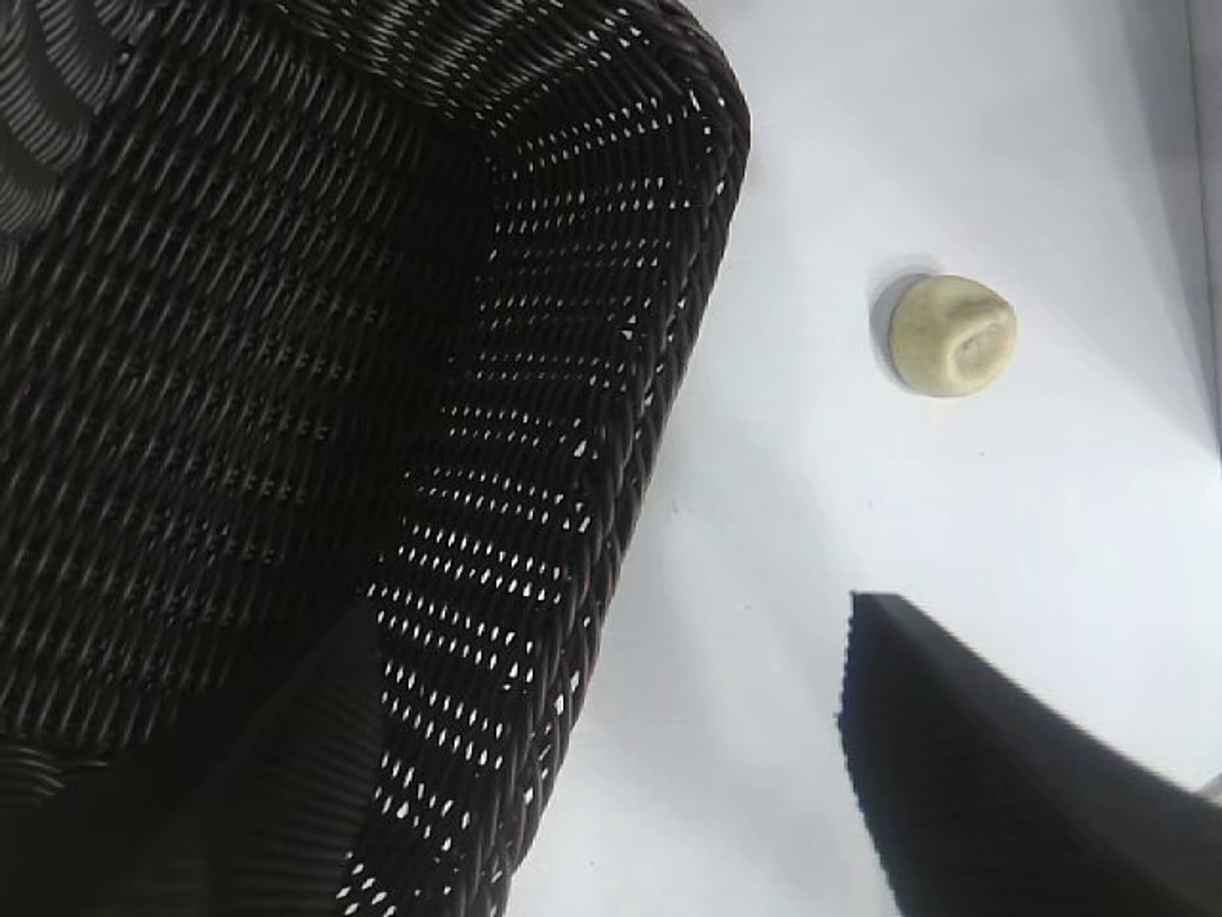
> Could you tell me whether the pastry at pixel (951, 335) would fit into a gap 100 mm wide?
Yes.
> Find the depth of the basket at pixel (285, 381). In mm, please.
305 mm.
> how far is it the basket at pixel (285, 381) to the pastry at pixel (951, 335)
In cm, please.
27.0 cm.
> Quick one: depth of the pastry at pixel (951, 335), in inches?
16.5 in.
